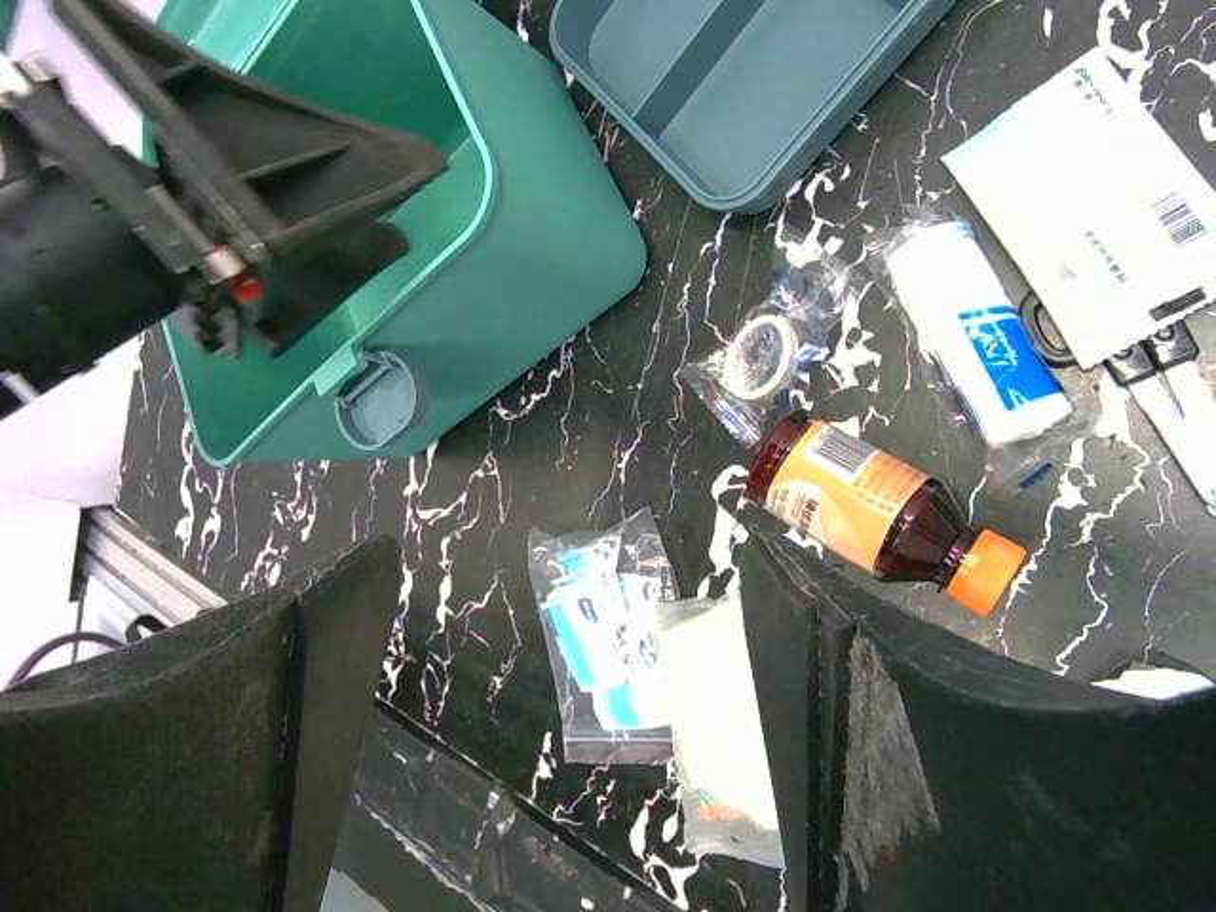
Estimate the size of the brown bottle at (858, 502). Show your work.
True size ≈ 9.8 cm
Endpoints: (759, 450), (1010, 582)
Size in the image = √((1010 - 759)² + (582 - 450)²) = 284 px
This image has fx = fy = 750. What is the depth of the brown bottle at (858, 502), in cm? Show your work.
Depth = focal length · true size / size in the image = 750 · 9.8 / 284 = 25.9 cm
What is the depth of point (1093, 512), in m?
0.269
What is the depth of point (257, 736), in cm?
8.5
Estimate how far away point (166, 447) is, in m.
0.624
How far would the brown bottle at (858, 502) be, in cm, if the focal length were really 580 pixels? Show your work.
Depth = focal length · true size / size in the image = 580 · 9.8 / 284 = 20.0 cm
